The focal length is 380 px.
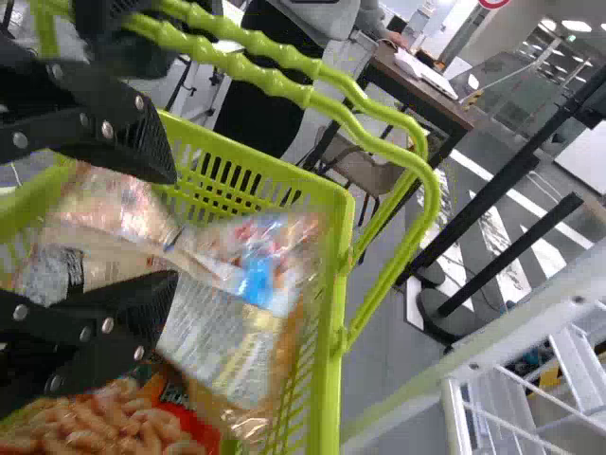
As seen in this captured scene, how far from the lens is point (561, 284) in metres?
0.21

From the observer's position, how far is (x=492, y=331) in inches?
9.17

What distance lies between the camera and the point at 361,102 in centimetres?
22.5

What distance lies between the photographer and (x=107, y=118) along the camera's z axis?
15.6 cm

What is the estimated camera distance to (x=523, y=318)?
21.6 centimetres

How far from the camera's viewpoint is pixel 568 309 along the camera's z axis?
202mm

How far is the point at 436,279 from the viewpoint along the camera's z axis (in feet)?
7.56

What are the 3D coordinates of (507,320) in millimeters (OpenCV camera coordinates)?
(122, 58, 226)

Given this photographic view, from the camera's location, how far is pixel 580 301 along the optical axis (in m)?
0.20

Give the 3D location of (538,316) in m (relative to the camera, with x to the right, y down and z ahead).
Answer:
(0.131, 0.052, 0.209)

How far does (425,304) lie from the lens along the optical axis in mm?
2071
